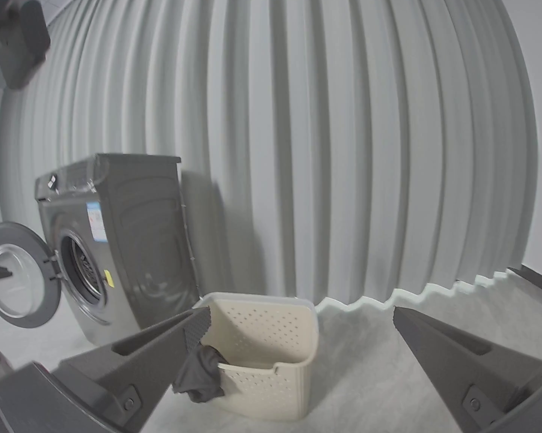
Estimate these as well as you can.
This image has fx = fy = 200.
checking depth order, pixel (166,239) or the cream laundry basket @ (268,374) nearer the camera? Tell me briefly. Should be the cream laundry basket @ (268,374).
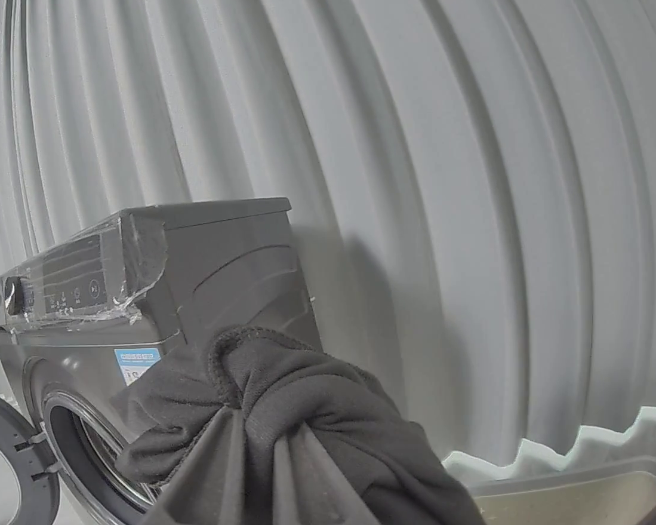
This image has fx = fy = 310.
checking depth order, pixel (538,211) or pixel (102,346) nearer the camera? Tell me briefly. Should be pixel (102,346).
